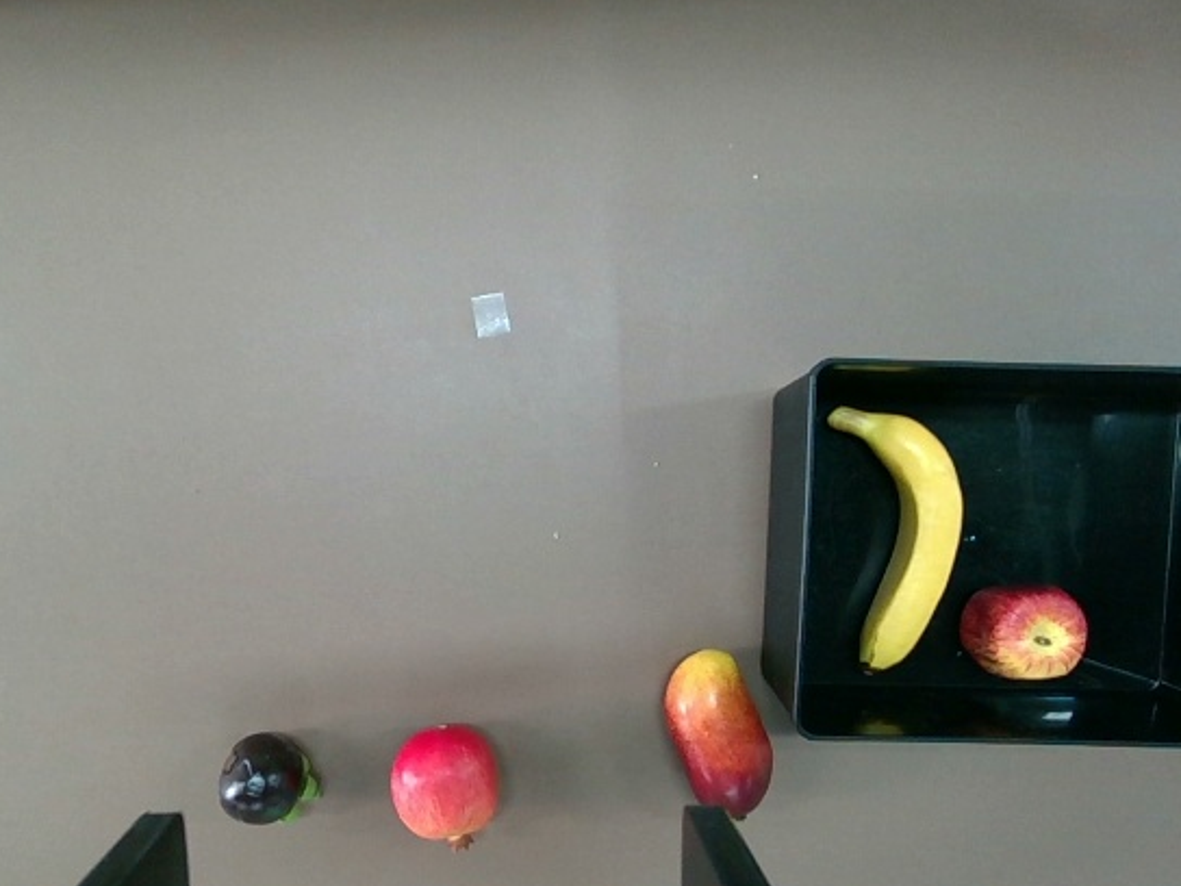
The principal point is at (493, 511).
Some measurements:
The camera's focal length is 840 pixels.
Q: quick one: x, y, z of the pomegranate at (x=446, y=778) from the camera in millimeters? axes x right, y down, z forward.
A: (-32, 181, 570)
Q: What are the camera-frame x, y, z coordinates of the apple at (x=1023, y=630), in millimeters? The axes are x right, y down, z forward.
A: (358, 81, 563)
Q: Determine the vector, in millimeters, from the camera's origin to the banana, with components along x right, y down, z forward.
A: (289, -44, 582)
